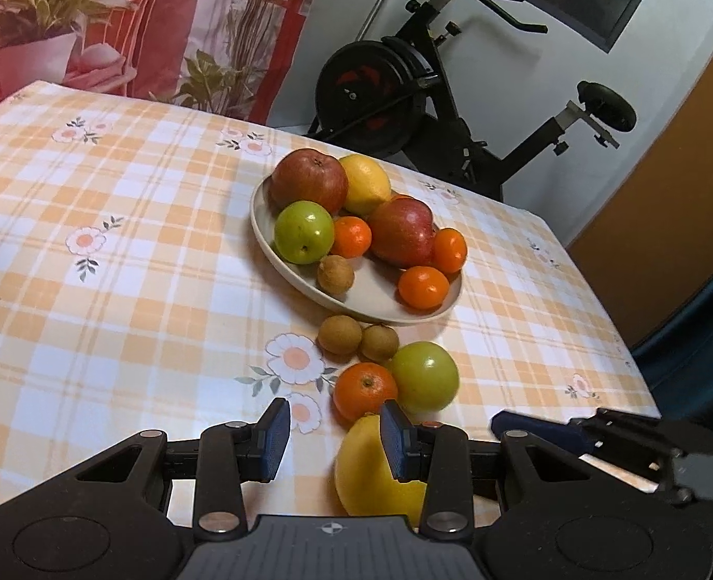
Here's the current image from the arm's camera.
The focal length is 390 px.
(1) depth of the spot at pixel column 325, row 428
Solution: Approximately 8.6 in.
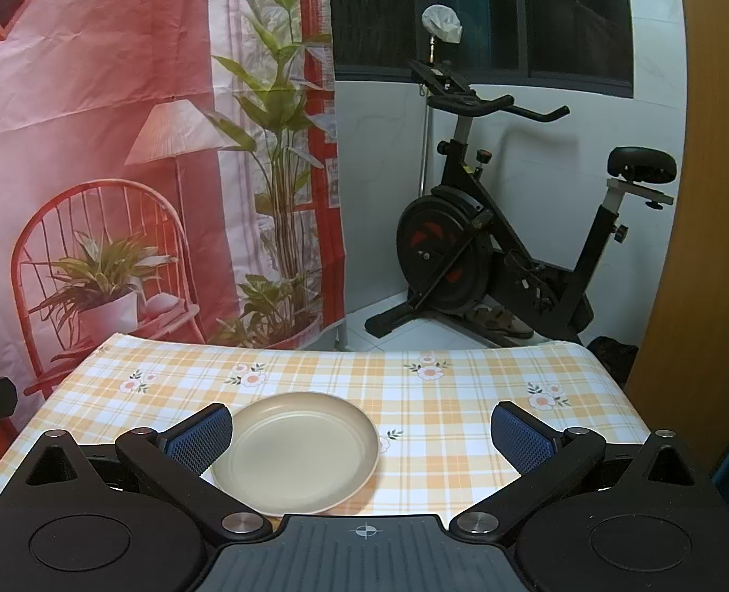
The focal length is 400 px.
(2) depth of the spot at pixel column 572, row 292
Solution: Approximately 44.1 in.
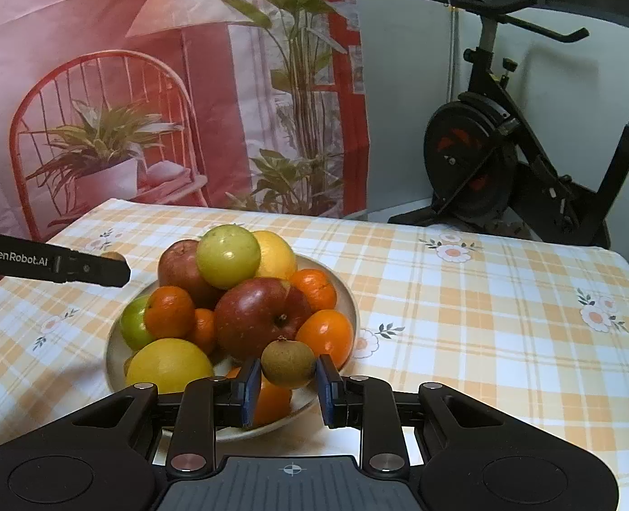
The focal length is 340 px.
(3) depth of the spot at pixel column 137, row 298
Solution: Approximately 9.3 in.
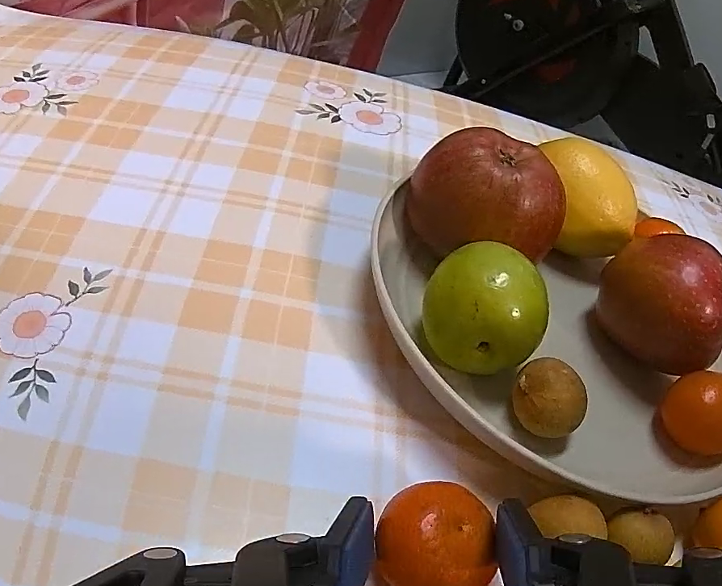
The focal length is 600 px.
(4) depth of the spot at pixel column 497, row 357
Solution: Approximately 8.0 in.
